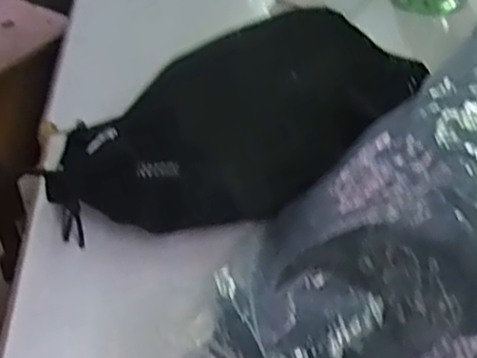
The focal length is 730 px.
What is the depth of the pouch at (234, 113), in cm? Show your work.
Edges: (63, 240), (367, 37)
Physical size ≈ 25.2 cm
Apparent size = √((367 − 63)² + (240 − 37)²) = 366 px
Depth = focal length × physical size / apparent size = 730 × 25.2 / 366 = 50.3 cm
